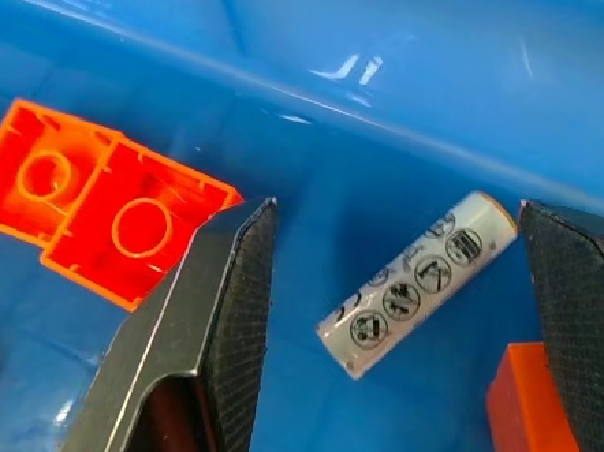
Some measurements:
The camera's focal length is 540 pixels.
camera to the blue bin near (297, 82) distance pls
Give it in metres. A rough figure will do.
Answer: 0.15
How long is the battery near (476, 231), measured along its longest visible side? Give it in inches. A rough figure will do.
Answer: 2
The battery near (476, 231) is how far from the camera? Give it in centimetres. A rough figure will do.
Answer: 13
